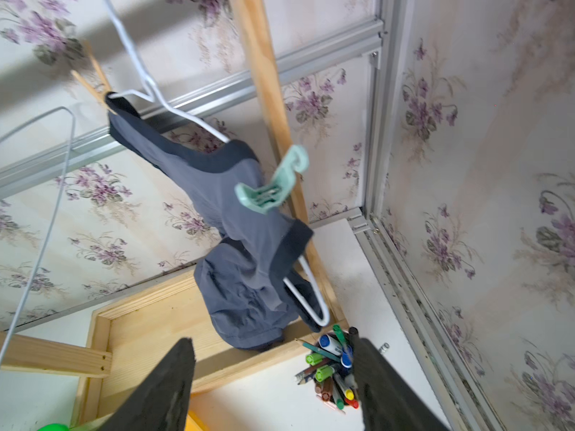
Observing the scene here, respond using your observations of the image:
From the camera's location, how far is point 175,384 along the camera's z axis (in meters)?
0.08

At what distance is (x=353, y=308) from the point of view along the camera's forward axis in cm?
51.4

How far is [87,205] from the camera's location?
0.47 meters

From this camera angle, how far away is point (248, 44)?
168 millimetres

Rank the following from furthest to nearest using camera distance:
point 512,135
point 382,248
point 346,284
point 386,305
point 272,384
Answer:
point 382,248
point 346,284
point 386,305
point 272,384
point 512,135

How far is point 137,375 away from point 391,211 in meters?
0.67

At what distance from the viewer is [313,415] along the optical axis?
0.43 metres

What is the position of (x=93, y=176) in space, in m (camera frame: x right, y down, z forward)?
(-0.370, -0.070, 0.433)

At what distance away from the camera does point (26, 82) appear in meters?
0.31

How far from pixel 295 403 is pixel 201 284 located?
28.8 cm

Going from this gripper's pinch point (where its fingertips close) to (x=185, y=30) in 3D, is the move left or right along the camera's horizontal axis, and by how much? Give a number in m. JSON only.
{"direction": "left", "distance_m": 0.132}

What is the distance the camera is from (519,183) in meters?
0.28

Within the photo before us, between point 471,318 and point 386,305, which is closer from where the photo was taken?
point 471,318

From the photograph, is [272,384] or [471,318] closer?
[471,318]

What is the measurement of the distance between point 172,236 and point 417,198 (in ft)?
1.82

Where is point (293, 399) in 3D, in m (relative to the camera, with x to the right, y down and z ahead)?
(0.009, 0.316, 0.449)

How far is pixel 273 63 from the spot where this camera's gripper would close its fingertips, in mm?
173

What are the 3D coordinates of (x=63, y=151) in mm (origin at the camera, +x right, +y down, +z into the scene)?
(-351, -93, 352)

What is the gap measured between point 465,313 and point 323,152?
37.5 cm

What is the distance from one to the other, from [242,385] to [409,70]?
59.1 centimetres

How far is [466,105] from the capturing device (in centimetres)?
30.7

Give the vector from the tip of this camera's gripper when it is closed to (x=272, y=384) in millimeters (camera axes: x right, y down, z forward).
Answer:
(-24, 255, 372)

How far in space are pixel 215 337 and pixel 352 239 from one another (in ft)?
1.26

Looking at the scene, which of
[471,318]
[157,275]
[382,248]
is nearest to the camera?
[471,318]

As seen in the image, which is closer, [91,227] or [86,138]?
[86,138]

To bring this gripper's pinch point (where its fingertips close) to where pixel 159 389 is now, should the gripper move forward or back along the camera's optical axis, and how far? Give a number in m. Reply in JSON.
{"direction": "back", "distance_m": 0.027}

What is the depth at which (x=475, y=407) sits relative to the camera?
42.8 cm
